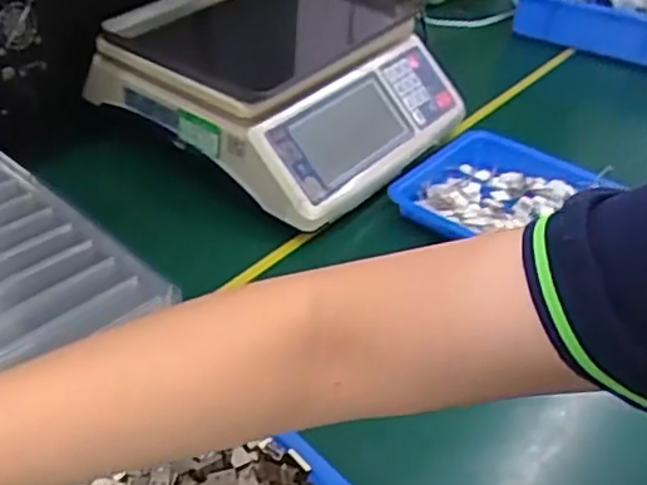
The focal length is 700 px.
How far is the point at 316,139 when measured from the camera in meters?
0.635

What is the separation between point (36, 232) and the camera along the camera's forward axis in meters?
0.543

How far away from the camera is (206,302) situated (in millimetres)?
310

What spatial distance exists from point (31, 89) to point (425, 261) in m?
0.515

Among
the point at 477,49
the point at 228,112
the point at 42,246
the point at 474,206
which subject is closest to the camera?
the point at 42,246

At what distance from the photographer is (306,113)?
2.077 ft

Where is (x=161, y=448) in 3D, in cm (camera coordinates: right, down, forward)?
(-7.2, 9.1, 30.0)

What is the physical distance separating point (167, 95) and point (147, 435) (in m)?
0.408

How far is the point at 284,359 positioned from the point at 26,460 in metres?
0.116

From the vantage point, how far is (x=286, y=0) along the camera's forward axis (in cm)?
83.8

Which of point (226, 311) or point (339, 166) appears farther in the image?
point (339, 166)

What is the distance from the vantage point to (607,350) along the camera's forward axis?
0.254m

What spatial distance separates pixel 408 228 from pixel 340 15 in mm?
291

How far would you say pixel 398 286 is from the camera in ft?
0.999

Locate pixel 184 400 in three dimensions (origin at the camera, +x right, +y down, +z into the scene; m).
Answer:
(-0.060, 0.068, 0.294)

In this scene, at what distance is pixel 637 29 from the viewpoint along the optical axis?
915 mm

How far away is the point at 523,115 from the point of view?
86.2 centimetres

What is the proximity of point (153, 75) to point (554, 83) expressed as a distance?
0.512 m

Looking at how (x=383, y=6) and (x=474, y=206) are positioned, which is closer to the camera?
(x=474, y=206)

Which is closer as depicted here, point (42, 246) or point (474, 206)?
point (42, 246)

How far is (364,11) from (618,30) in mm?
318

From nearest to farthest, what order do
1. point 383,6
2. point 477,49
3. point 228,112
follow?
1. point 228,112
2. point 383,6
3. point 477,49

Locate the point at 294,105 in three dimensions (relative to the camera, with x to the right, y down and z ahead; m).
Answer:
(-0.027, -0.117, 0.621)
